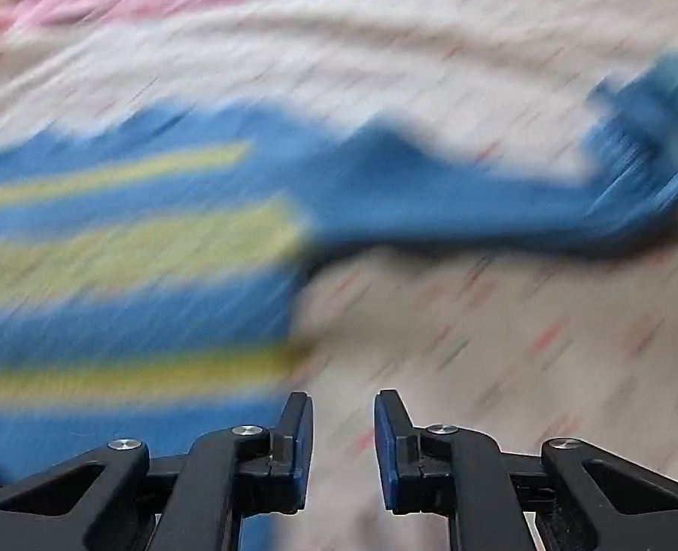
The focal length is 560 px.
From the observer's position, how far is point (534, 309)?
0.804ft

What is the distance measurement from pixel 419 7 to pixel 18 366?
489 millimetres

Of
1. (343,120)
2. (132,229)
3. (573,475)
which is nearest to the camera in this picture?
(573,475)

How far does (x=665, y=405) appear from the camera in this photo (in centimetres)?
21.0

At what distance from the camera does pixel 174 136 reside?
0.390 m

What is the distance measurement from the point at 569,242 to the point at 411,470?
19.6cm

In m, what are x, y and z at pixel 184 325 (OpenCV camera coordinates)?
(-0.075, 0.024, 0.265)

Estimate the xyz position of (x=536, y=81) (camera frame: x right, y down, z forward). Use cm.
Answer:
(15.2, -15.0, 39.8)

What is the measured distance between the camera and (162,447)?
8.98 inches

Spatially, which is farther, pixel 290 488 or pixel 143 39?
pixel 143 39

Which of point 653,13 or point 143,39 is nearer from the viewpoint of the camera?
point 653,13

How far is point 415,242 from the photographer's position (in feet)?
0.895

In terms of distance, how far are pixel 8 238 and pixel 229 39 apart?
0.315 meters

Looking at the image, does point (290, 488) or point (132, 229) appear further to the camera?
point (132, 229)

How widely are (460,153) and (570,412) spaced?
186mm

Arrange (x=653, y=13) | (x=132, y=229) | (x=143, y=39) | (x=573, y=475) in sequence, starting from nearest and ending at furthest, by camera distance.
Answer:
(x=573, y=475) < (x=132, y=229) < (x=653, y=13) < (x=143, y=39)

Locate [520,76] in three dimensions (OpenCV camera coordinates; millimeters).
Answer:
(143, -157, 407)

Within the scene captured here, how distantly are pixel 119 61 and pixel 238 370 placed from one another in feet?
1.477

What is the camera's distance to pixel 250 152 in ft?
1.157

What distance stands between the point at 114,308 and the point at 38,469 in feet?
0.309

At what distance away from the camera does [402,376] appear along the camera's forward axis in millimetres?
244

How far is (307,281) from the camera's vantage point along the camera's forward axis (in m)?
0.272

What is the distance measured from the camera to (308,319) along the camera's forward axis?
10.28 inches
